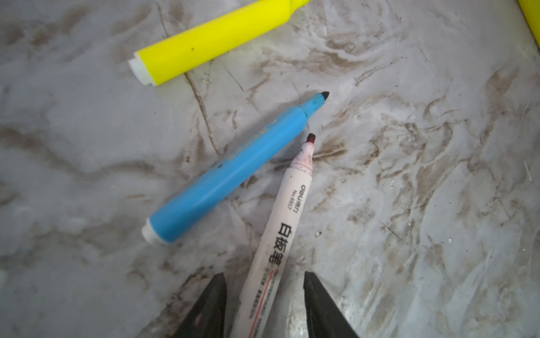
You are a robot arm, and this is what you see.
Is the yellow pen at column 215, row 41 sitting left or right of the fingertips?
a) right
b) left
b)
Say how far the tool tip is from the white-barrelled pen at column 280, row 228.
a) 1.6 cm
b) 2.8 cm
b)
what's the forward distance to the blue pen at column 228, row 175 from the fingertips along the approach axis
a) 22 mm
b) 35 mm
a)
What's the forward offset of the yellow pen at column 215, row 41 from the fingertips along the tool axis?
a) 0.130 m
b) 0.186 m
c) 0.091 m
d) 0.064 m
d)
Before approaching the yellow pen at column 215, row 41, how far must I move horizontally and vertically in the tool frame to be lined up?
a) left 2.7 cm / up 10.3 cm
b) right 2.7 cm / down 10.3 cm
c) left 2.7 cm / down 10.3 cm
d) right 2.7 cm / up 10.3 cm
a)
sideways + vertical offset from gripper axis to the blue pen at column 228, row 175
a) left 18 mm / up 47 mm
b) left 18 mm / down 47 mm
a)
